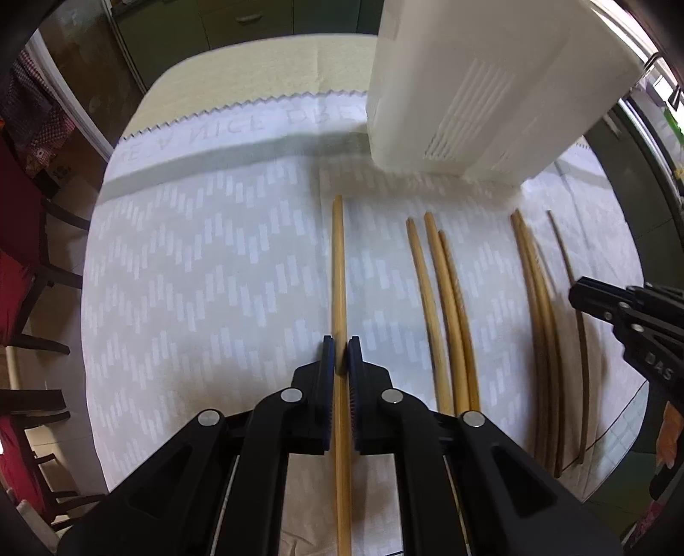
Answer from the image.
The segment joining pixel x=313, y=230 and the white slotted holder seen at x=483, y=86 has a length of 12.0 cm.
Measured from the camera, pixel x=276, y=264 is 14.0 cm away.
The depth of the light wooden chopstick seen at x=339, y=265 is 14.1 cm.
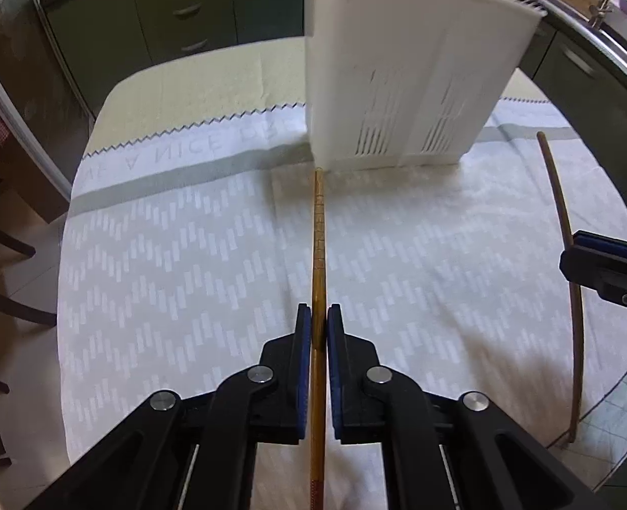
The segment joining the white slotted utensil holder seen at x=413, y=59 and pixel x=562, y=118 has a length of 34.6 cm.
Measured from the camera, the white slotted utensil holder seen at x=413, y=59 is 14.1 cm away.
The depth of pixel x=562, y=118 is 30.1 cm.
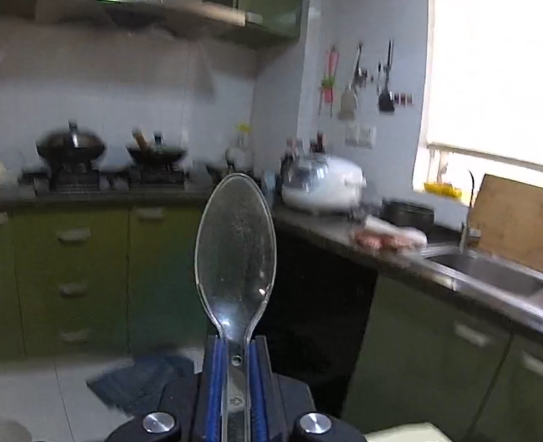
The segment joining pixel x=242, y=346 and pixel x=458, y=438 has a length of 89.8 cm.
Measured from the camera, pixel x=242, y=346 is 11.7 cm away.
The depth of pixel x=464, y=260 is 109.7 cm.
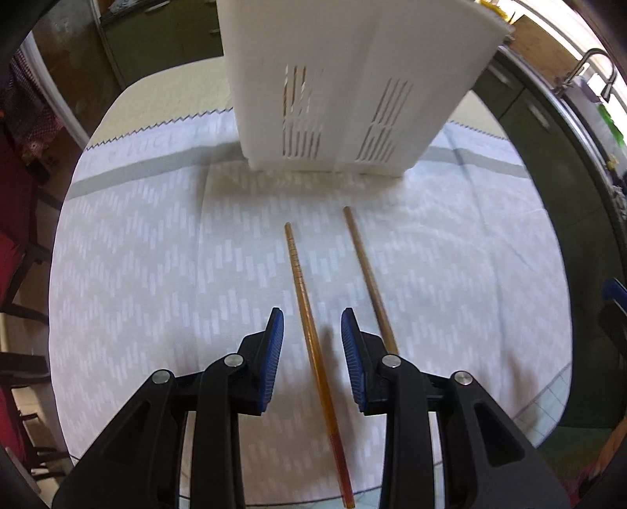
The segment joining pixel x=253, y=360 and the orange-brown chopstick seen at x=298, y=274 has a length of 8.1 cm.
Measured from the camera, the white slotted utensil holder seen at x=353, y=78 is 9.6 cm away.
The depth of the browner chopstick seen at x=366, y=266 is 16.3 cm.
